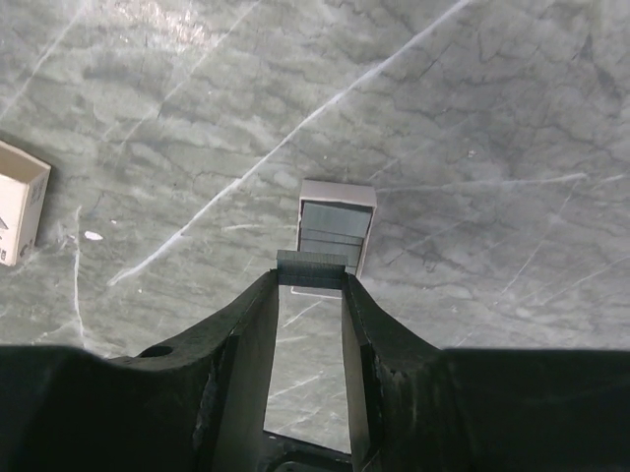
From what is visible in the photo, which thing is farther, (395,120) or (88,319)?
(88,319)

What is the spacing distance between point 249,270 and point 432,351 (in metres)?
0.127

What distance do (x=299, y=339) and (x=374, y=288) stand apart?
58 millimetres

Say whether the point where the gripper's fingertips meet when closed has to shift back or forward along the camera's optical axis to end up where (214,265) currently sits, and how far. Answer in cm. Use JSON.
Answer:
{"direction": "forward", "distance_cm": 4.0}

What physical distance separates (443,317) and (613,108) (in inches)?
4.70

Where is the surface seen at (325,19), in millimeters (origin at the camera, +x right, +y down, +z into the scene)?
(1, -68, 122)

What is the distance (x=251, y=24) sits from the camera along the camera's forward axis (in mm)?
124

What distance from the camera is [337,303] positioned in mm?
202

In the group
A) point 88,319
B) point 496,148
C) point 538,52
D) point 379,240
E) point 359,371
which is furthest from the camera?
point 88,319

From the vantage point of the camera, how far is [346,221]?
0.155 metres

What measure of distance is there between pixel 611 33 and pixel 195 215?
16.6cm

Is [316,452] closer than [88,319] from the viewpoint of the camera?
No

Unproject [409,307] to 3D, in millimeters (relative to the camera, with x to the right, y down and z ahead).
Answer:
(45, 38, 202)

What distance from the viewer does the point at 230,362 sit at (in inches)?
3.12

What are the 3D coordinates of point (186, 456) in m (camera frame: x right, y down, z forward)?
(-0.022, 0.037, 0.063)

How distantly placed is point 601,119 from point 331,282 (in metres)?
0.115

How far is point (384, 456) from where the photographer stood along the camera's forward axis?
0.208 feet

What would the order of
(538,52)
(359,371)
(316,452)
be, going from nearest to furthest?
(359,371) < (538,52) < (316,452)

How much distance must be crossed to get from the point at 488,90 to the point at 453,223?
57 millimetres

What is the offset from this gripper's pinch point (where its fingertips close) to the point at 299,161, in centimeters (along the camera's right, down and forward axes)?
(-0.4, -4.7, 0.4)

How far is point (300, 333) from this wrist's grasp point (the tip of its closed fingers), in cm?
7.9

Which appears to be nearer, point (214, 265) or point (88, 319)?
point (214, 265)

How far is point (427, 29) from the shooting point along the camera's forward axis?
0.123 m

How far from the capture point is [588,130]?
0.141 meters

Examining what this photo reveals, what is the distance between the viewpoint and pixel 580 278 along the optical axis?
0.608 ft

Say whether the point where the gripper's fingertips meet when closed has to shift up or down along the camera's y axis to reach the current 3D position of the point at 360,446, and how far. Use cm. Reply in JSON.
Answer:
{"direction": "down", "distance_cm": 2.4}

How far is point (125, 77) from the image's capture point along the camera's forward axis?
0.136 meters
